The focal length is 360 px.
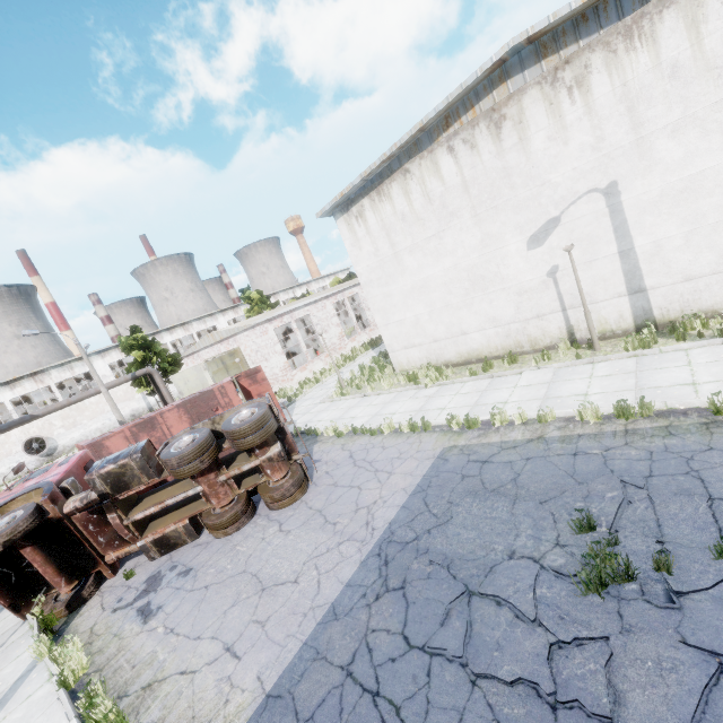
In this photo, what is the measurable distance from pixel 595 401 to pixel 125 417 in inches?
2056

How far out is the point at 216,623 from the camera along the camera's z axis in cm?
657

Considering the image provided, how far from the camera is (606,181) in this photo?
10125 millimetres

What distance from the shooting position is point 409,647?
4.74 metres

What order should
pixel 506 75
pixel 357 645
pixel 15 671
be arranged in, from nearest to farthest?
pixel 357 645
pixel 15 671
pixel 506 75

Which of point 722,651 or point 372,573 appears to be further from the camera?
point 372,573

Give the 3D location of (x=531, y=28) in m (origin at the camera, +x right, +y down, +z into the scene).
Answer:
(4.39, -8.59, 9.34)

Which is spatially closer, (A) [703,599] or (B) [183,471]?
(A) [703,599]

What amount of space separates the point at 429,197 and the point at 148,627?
14.3 metres

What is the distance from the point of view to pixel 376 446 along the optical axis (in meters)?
10.9

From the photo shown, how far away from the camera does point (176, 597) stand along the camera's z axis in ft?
25.5

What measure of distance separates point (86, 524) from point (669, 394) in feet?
45.9

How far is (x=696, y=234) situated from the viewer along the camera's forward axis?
31.2 feet

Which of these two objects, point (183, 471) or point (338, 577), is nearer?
point (338, 577)

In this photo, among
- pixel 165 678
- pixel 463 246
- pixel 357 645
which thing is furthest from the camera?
pixel 463 246

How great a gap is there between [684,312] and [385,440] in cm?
927

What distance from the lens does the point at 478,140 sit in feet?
37.7

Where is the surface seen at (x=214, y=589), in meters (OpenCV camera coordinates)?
(-3.07, 4.74, 7.53)

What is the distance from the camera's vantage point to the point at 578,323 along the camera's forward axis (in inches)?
468

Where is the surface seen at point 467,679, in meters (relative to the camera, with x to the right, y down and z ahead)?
(1.21, 3.64, 4.13)

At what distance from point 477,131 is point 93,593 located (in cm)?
1700

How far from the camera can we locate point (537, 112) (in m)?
10.4

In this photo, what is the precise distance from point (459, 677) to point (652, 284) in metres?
11.2
